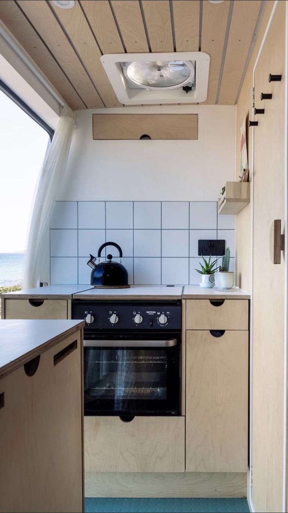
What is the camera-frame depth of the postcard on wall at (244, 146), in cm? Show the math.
Edge pixels: (244, 118), (244, 171)
True size across the view ≈ 27.1 cm
Size in the image = 171 - 118 = 53 px
Focal length ≈ 350 px
Depth = focal length × true size / size in the image = 350 × 27.1 / 53 = 179.0 cm
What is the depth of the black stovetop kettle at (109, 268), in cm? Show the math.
Edge pixels: (107, 241), (107, 288)
True size across the view ≈ 26.2 cm
Size in the image = 288 - 241 = 47 px
Depth = focal length × true size / size in the image = 350 × 26.2 / 47 = 195.1 cm
